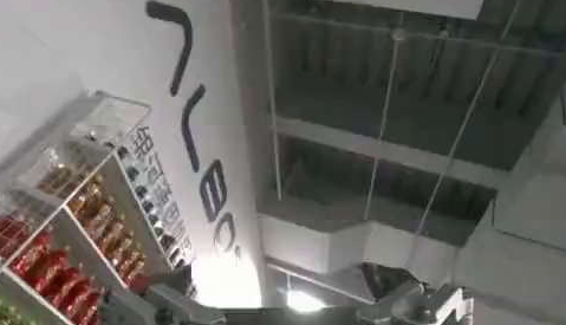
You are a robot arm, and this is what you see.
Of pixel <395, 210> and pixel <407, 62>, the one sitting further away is pixel <395, 210>.
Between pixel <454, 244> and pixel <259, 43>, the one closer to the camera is pixel <259, 43>.
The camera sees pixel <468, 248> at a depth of 3.60 m.
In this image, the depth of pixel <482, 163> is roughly 3.31 m.
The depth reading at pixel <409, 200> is 4.58 m.
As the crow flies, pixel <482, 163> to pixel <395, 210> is 1.47 m.
